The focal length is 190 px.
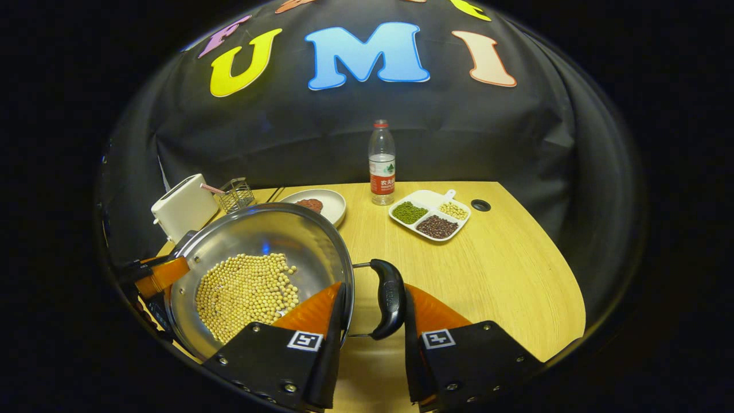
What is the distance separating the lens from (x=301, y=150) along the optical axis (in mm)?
533

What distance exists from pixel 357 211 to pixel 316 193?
13.7 centimetres

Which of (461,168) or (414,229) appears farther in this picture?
(461,168)

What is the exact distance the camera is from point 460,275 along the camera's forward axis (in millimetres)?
259

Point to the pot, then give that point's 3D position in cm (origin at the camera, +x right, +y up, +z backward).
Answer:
[270, 235], at (-13.3, -3.8, -22.4)

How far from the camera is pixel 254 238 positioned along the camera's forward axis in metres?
0.225

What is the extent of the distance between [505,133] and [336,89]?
0.530 meters

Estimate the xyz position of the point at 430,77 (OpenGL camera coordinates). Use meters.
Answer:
(0.172, 0.419, -0.360)

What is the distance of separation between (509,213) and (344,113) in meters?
0.542

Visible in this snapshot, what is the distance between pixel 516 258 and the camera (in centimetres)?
25.6

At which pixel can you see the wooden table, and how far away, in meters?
[487,269], 0.256 meters

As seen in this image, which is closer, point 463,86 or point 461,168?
point 463,86

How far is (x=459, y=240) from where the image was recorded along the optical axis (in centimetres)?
32.5

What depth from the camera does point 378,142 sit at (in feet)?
1.234

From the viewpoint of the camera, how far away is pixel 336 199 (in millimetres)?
470

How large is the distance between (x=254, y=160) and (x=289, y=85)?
1.084ft

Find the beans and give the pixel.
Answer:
(246,292)

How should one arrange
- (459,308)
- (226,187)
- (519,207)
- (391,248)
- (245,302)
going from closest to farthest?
(245,302) < (459,308) < (391,248) < (519,207) < (226,187)

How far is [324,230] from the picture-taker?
182 mm

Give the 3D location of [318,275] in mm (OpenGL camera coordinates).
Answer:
(-54, -79, -184)
